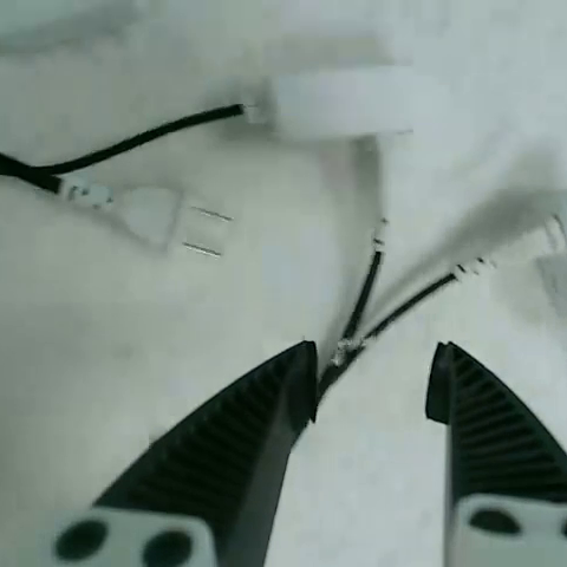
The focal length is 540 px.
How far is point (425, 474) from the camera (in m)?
0.211
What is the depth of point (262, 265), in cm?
19.2
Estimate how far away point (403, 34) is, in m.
0.192
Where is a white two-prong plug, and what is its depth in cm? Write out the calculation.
Pixel: (161, 217)
Edges: (136, 237), (151, 186)
Apparent size = √((151 − 136)² + (237 − 186)²) = 53 px
Real size ≈ 1.8 cm
Depth = focal length × real size / apparent size = 540 × 1.8 / 53 = 18.3 cm
